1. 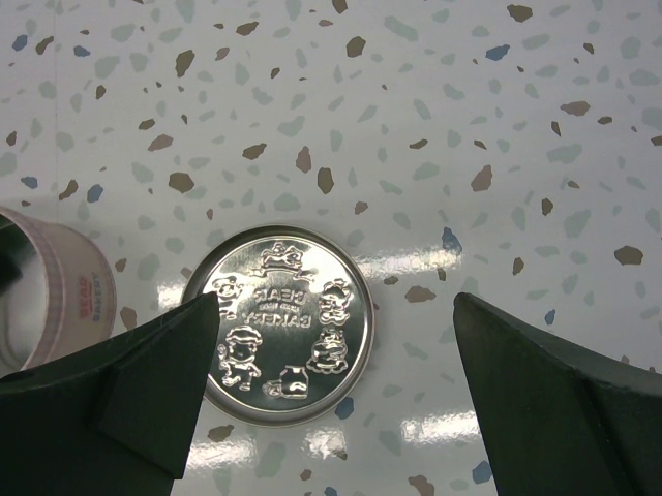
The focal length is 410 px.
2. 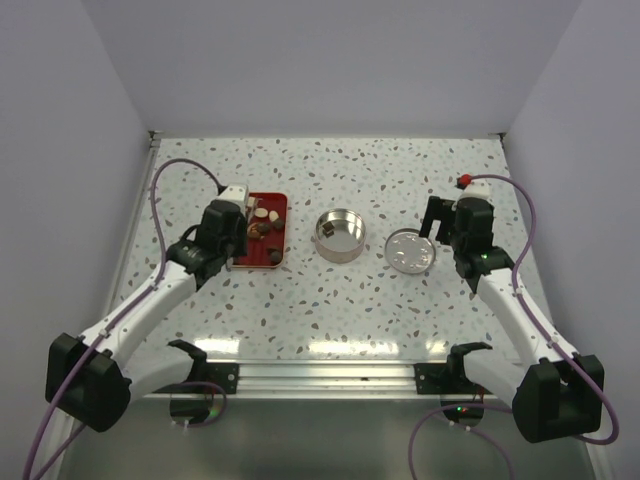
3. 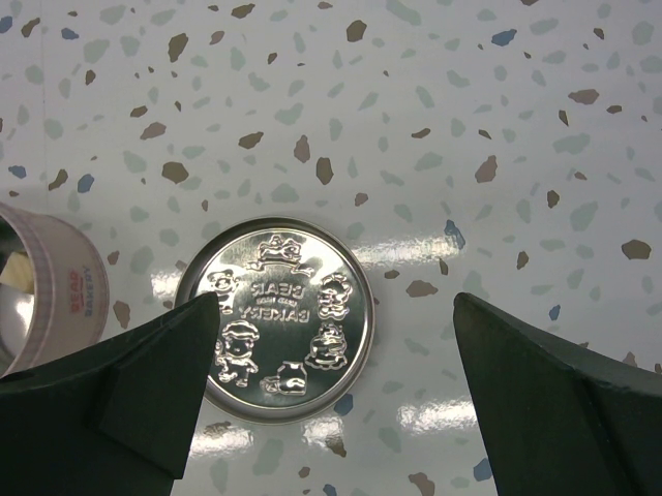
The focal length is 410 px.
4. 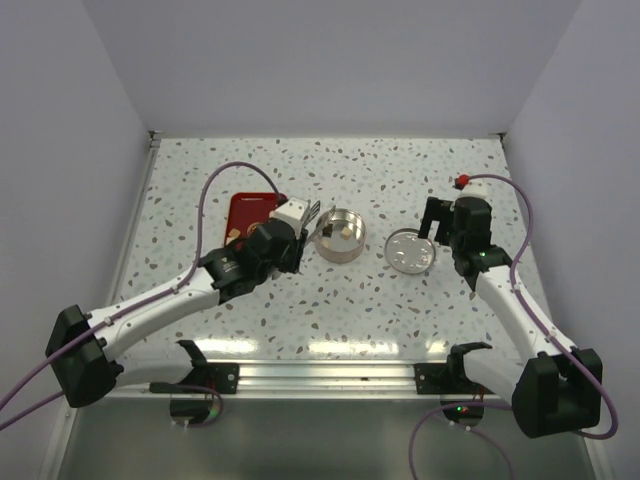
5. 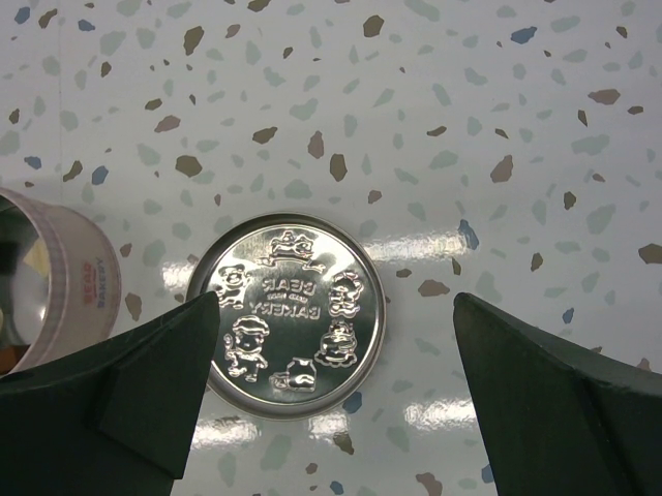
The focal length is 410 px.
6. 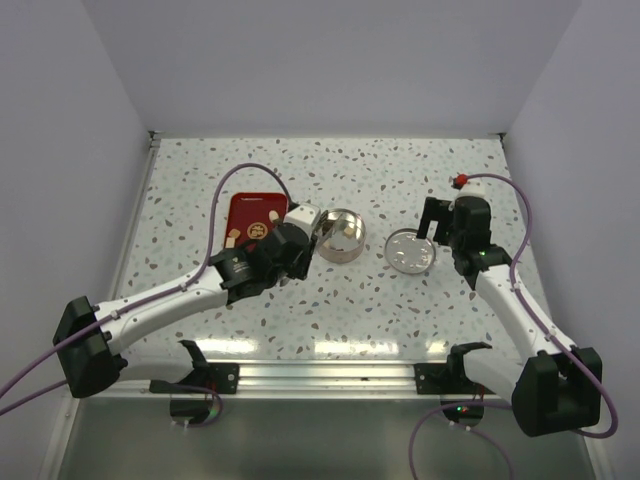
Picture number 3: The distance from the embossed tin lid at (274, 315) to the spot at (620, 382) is 23.6 cm.
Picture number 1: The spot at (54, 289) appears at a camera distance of 24.9 cm.
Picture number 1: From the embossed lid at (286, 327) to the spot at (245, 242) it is 6.9 cm.
